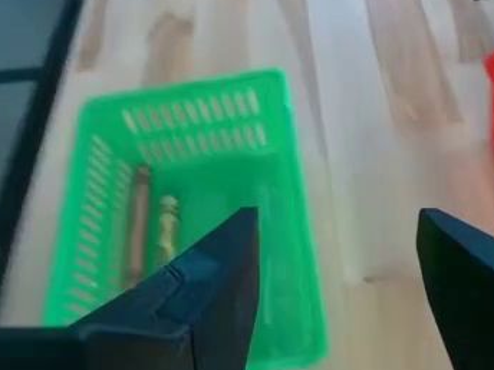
The green basket near (208, 129) lies at roughly 274mm from the camera.
Relative to the gripper, the green basket near (208, 129) is on the left.
